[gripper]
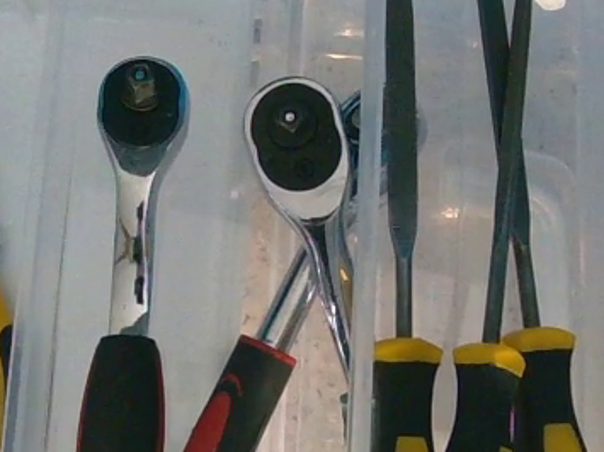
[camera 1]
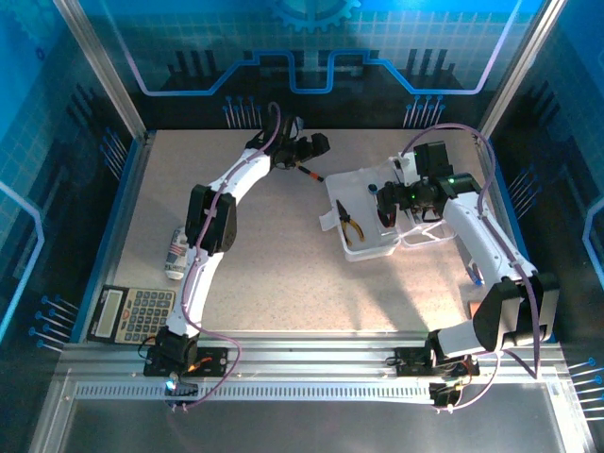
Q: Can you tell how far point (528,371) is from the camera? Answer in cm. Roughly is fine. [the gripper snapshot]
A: Maybe 16 centimetres.
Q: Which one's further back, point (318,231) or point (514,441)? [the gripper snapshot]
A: My answer is point (318,231).
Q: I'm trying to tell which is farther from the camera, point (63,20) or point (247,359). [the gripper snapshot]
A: Point (63,20), by depth.
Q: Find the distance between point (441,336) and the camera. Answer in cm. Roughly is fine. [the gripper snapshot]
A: Roughly 28 centimetres from the viewpoint.
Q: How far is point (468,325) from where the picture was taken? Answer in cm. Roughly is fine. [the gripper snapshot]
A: 28 centimetres, roughly.
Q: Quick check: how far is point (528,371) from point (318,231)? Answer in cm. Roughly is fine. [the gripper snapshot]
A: I'd say 6 centimetres.
